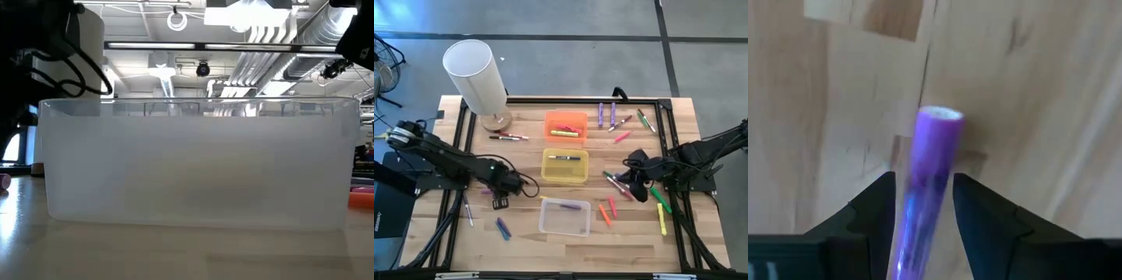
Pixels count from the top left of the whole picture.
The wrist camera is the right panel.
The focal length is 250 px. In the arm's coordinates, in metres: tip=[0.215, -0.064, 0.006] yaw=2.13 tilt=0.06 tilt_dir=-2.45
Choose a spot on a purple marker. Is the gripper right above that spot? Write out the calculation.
Purple marker: pixel (933, 148)
Going straight down, the gripper lands at: (928, 183)
Offset right in the image ≈ 0.001 m
Offset up in the image ≈ 0.017 m
Image right, in the arm's axes = (cos(yaw), sin(yaw)) = (cos(2.13), sin(2.13)) = (-0.531, 0.848)
Image up, in the arm's axes = (-sin(yaw), cos(yaw)) = (-0.848, -0.531)
Move = offset right × image right + offset up × image up = 0.001 × (-0.531, 0.848) + 0.017 × (-0.848, -0.531) = (-0.015, -0.008) m
Goal = tip + move = (0.215, -0.064) + (-0.015, -0.008) = (0.200, -0.072) m
Length of the move = √((-0.015)² + (-0.008)²) = 0.017 m
Lined up (within 0.02 m)? 0.017 < 0.02, so yes
